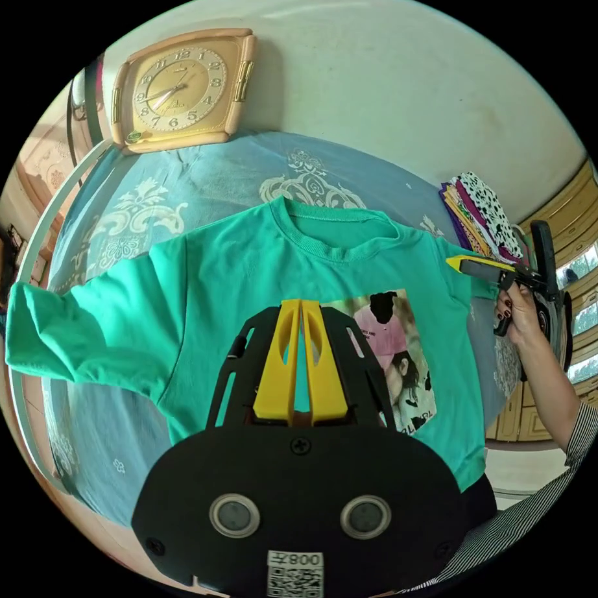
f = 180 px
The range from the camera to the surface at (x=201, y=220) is 269 millimeters.
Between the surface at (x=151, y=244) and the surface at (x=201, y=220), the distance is 94 millimeters.
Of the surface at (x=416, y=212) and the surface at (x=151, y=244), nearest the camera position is the surface at (x=151, y=244).
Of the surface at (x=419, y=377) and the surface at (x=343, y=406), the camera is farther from the surface at (x=419, y=377).
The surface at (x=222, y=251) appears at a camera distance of 252 millimeters.
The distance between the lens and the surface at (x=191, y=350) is 195 millimeters.
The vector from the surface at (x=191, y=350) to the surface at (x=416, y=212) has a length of 631 millimeters.
